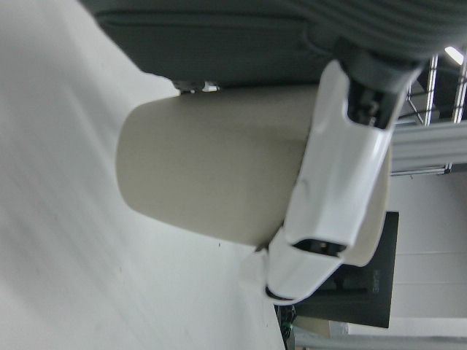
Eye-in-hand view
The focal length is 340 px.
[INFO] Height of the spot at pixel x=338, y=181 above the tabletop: 160mm
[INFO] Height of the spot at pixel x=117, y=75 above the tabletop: 0mm
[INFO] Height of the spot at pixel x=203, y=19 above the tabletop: 134mm
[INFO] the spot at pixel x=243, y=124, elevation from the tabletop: 132mm
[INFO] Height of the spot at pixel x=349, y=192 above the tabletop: 162mm
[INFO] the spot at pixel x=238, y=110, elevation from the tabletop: 130mm
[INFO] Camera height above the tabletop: 156mm
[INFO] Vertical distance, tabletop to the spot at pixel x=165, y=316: 0mm
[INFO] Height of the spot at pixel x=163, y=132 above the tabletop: 99mm
